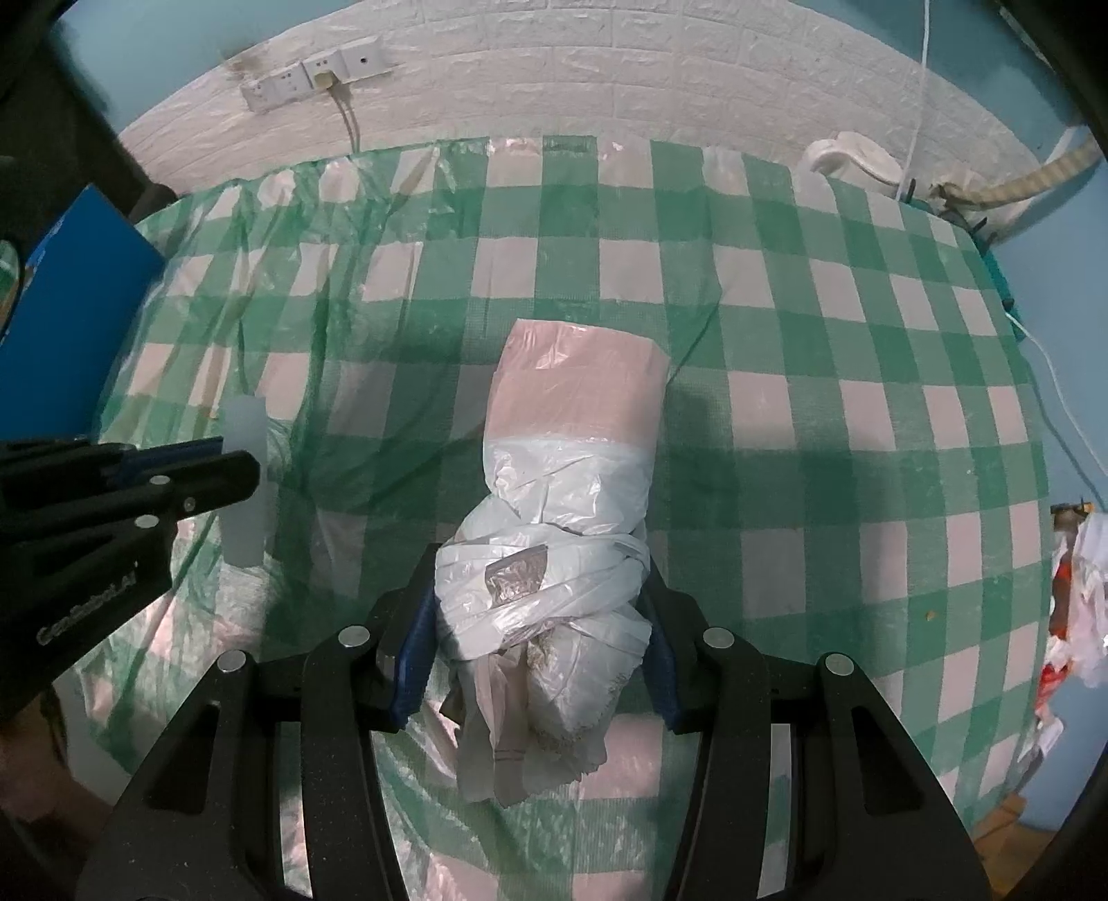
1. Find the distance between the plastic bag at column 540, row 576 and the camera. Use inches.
About 3.2 inches.
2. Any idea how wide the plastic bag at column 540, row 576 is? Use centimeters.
About 4.6 centimeters.
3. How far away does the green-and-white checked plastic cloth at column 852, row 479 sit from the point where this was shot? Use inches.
About 5.9 inches.
